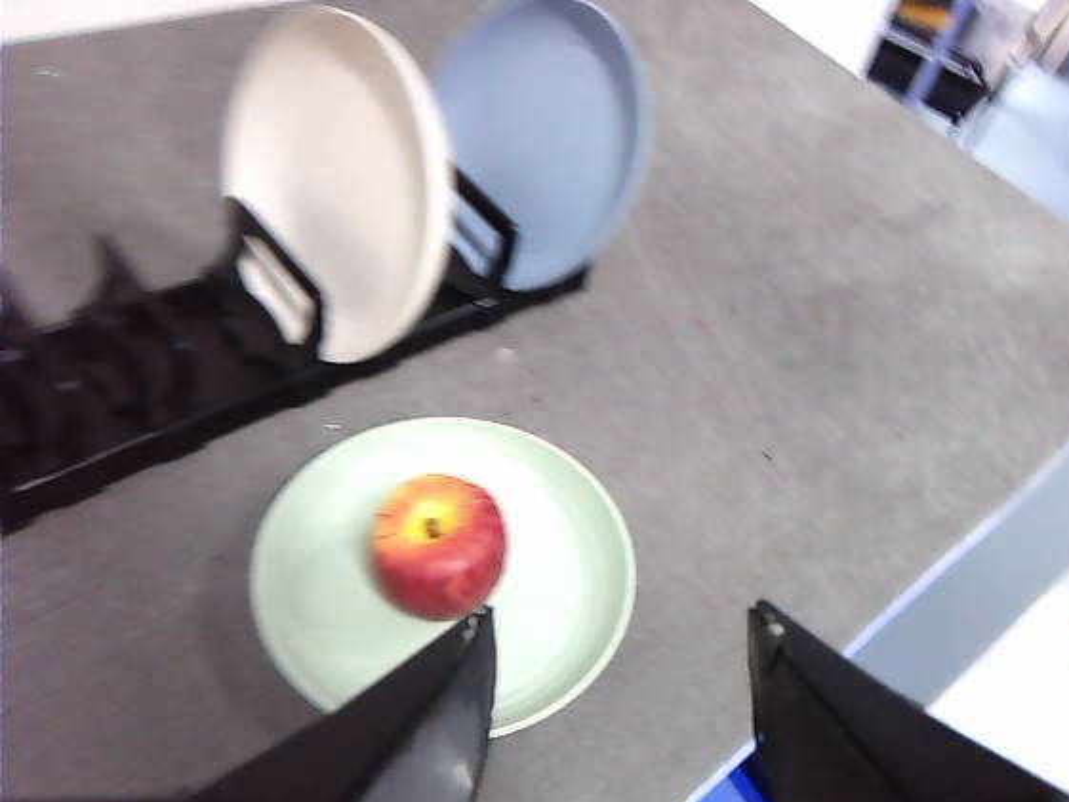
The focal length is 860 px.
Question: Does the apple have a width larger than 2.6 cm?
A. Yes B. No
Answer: A.

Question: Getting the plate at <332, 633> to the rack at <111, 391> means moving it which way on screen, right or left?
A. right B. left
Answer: B.

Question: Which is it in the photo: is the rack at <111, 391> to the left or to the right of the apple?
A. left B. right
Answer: A.

